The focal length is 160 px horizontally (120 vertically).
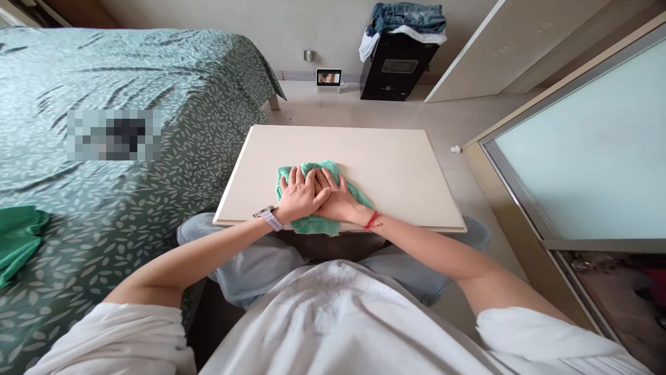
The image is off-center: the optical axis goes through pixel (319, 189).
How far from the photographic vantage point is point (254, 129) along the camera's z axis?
484 millimetres

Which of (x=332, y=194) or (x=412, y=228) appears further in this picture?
(x=332, y=194)

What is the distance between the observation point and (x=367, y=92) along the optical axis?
134.4cm

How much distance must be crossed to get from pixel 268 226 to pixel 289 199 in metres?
0.08

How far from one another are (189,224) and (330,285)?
1.166 feet

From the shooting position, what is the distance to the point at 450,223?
36.2 cm

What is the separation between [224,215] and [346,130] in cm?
45.6

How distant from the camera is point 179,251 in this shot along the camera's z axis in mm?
228

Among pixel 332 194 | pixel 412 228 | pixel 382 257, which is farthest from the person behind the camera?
pixel 382 257

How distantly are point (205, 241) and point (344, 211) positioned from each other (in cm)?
23.9

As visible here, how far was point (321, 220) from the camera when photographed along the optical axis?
13.55 inches

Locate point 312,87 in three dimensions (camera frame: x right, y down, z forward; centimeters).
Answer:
(-5.9, -121.6, 145.4)

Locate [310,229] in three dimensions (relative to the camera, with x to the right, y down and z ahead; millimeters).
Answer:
(-19, 110, 331)

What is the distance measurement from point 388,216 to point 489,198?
134.3 cm

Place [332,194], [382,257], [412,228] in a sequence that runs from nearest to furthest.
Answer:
[412,228] < [332,194] < [382,257]

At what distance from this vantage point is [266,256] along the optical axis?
1.304 feet

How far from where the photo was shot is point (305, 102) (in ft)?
4.53

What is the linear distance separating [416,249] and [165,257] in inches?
14.71

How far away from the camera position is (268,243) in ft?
1.47

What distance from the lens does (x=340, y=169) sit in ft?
1.36

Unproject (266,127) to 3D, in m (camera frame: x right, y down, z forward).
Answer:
(-0.159, -0.247, 0.490)
